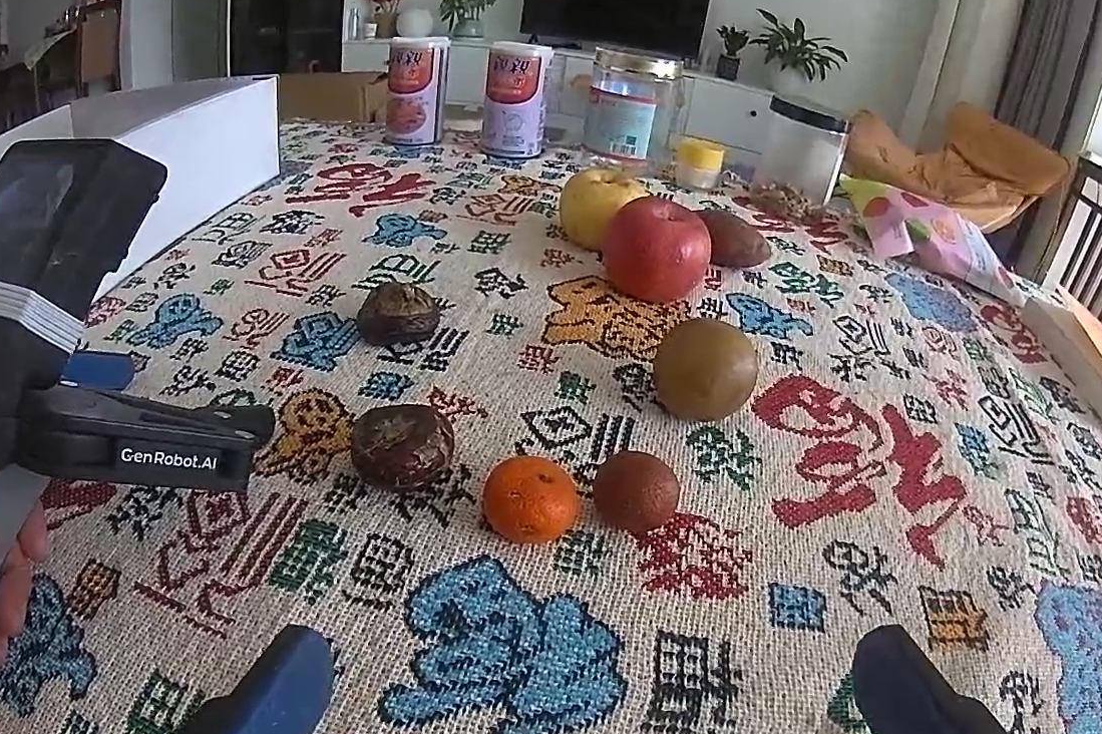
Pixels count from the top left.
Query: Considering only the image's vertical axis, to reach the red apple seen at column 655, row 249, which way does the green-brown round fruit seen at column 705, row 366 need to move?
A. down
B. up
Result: B.
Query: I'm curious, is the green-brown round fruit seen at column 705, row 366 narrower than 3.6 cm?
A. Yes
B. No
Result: B.
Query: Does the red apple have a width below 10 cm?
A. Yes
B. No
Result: A.
